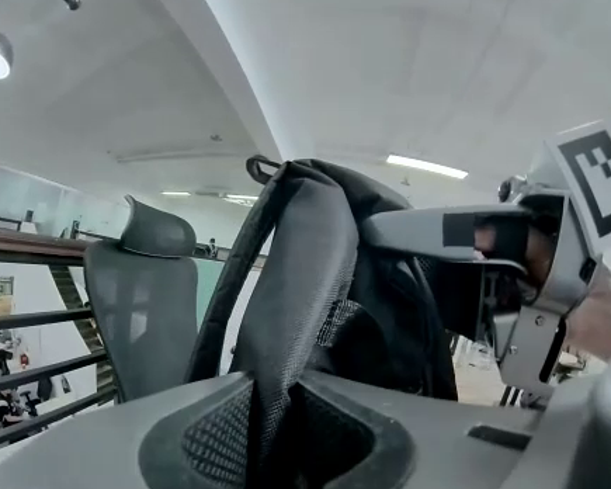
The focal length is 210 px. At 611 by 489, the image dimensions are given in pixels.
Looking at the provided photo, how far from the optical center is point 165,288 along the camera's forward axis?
23.07 inches

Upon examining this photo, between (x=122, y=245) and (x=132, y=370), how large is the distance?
1.056 feet

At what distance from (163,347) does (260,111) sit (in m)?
1.631

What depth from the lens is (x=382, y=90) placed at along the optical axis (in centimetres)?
202.3

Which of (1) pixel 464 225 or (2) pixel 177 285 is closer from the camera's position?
(1) pixel 464 225

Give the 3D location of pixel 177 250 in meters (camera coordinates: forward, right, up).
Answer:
(0.675, -0.455, -0.015)

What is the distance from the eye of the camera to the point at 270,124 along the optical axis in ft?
5.475

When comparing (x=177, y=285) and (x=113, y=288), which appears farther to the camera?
(x=177, y=285)

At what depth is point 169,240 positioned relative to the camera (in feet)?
2.076

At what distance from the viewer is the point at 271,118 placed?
168.6 centimetres

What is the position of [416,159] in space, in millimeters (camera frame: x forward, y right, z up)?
(2940, 1625, 1243)

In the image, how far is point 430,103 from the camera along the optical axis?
2024mm

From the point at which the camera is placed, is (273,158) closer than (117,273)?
No

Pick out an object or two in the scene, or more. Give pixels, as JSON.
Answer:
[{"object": "dark mesh strap", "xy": [292, 307]}]

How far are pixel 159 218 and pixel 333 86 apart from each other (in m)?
2.319

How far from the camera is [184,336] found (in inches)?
25.13

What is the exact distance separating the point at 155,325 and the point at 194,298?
26.2cm

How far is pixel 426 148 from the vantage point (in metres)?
2.783
